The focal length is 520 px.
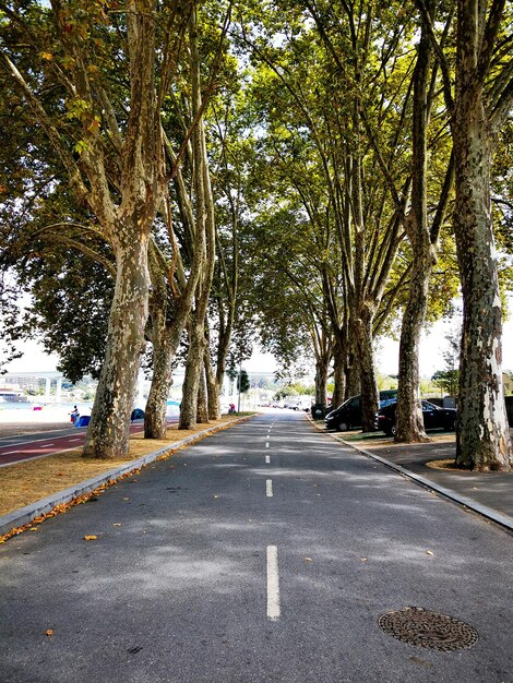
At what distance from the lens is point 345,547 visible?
563cm

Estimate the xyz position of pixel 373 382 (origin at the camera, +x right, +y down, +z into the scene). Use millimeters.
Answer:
(5046, 1760, 22438)

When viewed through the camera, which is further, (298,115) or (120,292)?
(298,115)

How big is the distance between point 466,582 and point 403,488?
16.7 ft

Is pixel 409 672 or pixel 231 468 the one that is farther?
pixel 231 468

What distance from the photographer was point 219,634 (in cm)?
354

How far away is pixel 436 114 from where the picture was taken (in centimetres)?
2009

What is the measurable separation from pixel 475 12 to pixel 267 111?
34.4 feet

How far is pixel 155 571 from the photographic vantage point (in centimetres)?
482

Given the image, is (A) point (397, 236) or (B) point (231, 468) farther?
(A) point (397, 236)

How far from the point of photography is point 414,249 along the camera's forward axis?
16984 millimetres

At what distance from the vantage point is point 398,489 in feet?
31.2

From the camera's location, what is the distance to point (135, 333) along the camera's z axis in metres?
12.9

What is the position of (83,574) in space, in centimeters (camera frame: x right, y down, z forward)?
(-157, 212, 474)

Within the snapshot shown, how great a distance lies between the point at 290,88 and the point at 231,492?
1471cm

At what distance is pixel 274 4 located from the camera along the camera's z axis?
595 inches

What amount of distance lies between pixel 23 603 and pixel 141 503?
3.84 meters

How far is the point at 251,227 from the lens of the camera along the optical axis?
32312mm

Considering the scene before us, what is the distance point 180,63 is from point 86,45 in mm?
6210

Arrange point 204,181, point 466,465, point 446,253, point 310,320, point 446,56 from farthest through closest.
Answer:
point 310,320, point 446,253, point 204,181, point 446,56, point 466,465

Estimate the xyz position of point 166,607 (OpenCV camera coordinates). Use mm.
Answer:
(-687, 2027, 3979)

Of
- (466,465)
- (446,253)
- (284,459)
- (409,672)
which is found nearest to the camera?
(409,672)

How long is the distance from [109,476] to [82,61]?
28.8ft
